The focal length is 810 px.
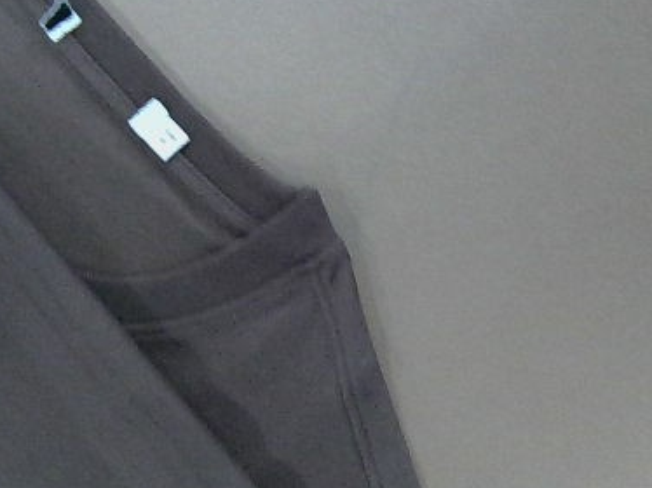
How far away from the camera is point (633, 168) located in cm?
25.9

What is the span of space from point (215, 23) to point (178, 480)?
0.160 metres

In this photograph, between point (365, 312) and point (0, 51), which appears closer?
point (365, 312)

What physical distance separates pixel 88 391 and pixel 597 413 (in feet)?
0.566

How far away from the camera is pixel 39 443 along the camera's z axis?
28.4 centimetres

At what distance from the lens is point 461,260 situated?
10.51 inches

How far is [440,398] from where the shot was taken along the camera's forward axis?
26.6cm

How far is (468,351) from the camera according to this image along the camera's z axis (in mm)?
265

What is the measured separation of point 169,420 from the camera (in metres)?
0.278

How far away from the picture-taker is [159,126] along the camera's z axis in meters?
0.284

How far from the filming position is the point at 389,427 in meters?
0.267

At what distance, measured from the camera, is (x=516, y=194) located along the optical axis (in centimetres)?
26.5

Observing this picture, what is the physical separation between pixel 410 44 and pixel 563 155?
0.062m

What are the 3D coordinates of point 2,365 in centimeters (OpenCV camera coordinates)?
(-11.7, 4.4, 28.7)

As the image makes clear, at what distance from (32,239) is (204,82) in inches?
3.35

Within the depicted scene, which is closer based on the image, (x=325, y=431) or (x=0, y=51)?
(x=325, y=431)

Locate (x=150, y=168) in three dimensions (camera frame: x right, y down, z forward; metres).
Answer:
(-0.062, -0.027, 0.284)

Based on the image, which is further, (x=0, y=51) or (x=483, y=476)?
(x=0, y=51)

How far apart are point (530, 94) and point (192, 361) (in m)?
0.145

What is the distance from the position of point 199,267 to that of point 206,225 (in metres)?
0.015

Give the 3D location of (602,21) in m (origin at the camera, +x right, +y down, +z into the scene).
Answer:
(0.088, -0.071, 0.262)
